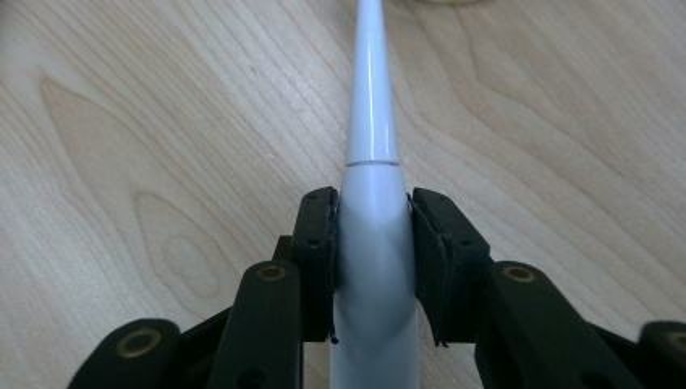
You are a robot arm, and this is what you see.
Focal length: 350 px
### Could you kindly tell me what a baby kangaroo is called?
A joey

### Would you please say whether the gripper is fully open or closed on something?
Closed on something

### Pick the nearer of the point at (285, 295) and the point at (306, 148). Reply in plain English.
The point at (285, 295) is in front.

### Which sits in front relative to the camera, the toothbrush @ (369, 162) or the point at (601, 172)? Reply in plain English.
The toothbrush @ (369, 162) is the nearer one.

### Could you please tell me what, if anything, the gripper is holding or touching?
The gripper is holding a smooth, white, tapered object that looks like an electric toothbrush.

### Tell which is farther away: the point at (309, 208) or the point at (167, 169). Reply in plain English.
The point at (167, 169) is the farther one.

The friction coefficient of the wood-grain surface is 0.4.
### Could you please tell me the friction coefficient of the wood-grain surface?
The friction coefficient of the wood-grain surface is 0.4.

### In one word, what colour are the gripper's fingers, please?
Black

